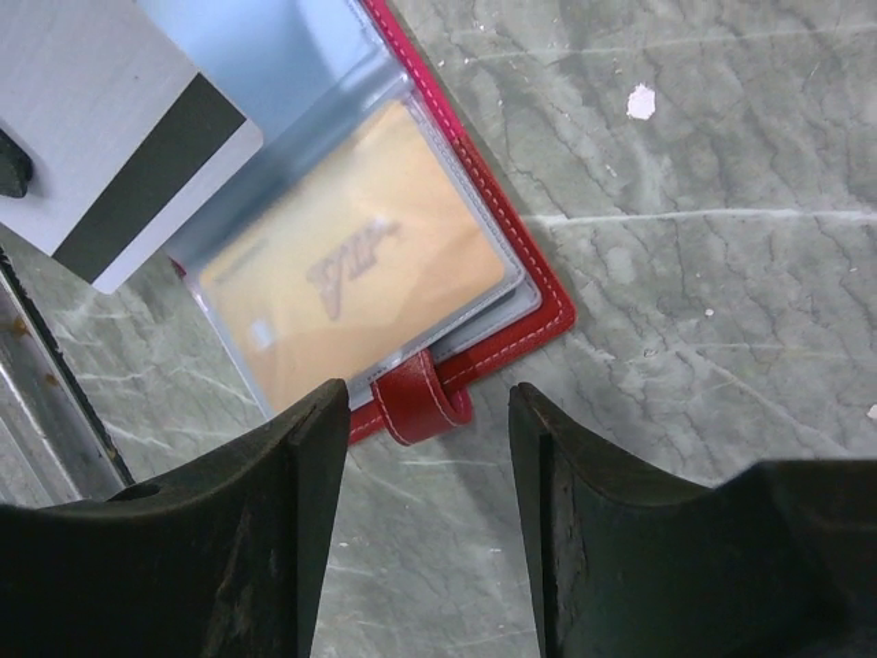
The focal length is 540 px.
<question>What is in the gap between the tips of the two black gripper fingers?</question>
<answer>A red loop on the holder's edge</answer>
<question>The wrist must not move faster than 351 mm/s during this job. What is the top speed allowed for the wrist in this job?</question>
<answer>The wrist may move at up to 351 mm/s.</answer>
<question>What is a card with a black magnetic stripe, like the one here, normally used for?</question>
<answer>It is normally swiped through a reader to pay or to identify the holder.</answer>
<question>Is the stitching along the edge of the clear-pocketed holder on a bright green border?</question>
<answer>No, the border is red.</answer>
